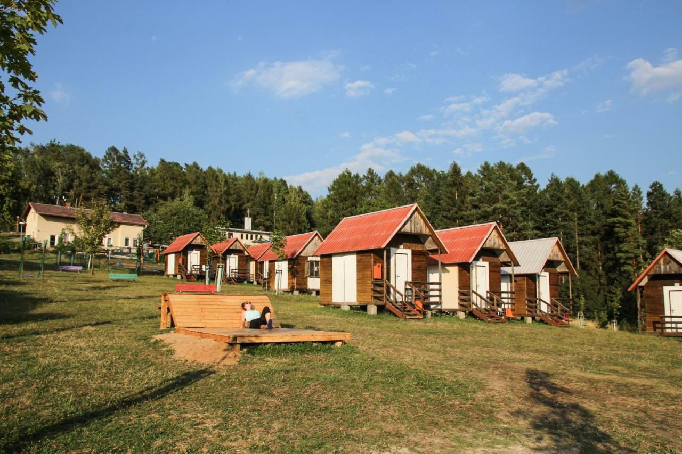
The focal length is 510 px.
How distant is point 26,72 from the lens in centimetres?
779

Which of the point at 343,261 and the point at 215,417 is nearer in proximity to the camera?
the point at 215,417

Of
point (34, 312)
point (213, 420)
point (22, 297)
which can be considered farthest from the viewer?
point (22, 297)

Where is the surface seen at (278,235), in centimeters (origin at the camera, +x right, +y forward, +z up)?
(-507, 4197, -70)

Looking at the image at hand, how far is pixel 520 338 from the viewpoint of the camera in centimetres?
1928

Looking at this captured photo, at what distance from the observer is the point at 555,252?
117ft

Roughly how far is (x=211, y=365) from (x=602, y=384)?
8.12 meters

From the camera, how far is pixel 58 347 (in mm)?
11680

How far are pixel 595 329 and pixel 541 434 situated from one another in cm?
2805

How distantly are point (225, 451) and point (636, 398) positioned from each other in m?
7.85

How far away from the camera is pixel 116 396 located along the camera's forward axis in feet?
26.6

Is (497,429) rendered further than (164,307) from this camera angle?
No

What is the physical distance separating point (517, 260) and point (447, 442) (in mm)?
26975

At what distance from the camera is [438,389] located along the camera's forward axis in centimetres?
947

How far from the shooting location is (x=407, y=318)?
24453mm

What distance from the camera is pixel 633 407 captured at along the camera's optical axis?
8977 millimetres

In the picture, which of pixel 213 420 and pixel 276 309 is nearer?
pixel 213 420

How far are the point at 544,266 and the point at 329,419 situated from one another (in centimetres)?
3093

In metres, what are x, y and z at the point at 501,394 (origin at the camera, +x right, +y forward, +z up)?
(2.93, 9.41, -3.07)

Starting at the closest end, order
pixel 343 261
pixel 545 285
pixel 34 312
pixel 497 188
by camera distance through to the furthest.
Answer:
pixel 34 312, pixel 343 261, pixel 545 285, pixel 497 188

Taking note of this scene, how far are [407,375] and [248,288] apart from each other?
104ft

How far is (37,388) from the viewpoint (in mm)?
8336

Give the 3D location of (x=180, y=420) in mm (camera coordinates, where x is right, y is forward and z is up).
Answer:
(-2230, 7133, -2685)
